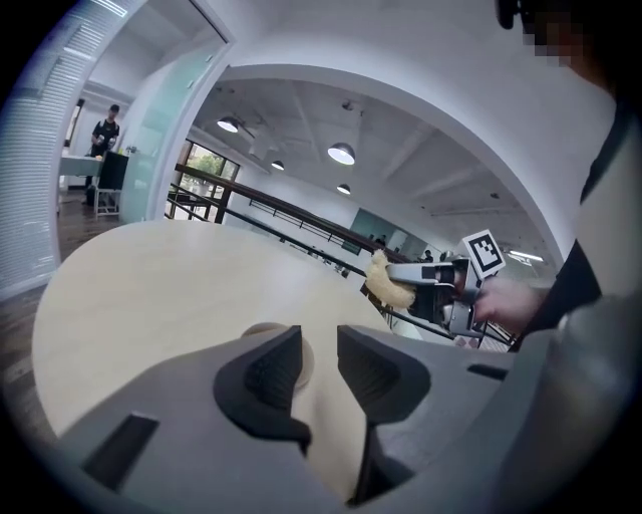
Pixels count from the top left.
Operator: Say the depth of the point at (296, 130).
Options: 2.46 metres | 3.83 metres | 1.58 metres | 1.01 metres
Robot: 3.83 metres
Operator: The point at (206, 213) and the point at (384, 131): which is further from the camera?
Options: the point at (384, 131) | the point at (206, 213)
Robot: the point at (206, 213)
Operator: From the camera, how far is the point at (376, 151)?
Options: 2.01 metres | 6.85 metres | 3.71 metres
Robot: 3.71 metres
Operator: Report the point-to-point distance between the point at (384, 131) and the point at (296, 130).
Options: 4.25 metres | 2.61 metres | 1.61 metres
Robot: 2.61 metres
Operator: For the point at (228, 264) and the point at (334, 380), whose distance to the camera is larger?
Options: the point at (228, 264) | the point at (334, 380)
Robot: the point at (228, 264)
